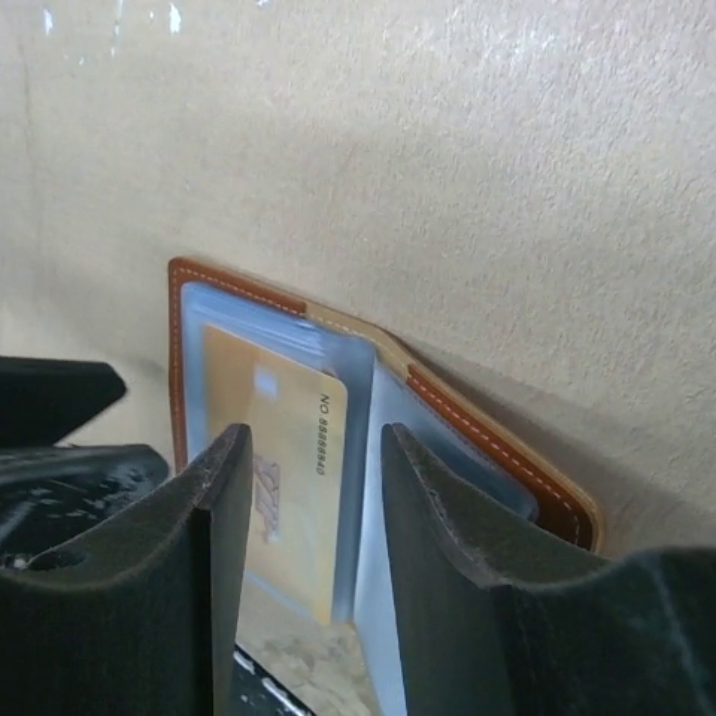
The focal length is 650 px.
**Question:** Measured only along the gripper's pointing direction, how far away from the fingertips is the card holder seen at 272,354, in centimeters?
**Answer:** Depth-wise, along the approach, the card holder seen at 272,354 lies in front of the fingers by 3.3 cm.

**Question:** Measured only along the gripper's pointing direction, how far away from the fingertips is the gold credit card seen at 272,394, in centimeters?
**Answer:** Depth-wise, along the approach, the gold credit card seen at 272,394 lies in front of the fingers by 2.7 cm.

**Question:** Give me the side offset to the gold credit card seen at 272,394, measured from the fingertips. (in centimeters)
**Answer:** For the fingers to line up with the gold credit card seen at 272,394, the hand should shift 1.3 cm to the left.

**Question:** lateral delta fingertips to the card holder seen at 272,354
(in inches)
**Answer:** In the left-right direction, the card holder seen at 272,354 is displaced from the claw by 0.5 in to the left.

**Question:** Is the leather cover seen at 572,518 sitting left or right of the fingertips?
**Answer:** In this image, the leather cover seen at 572,518 sits on the gripper's right.

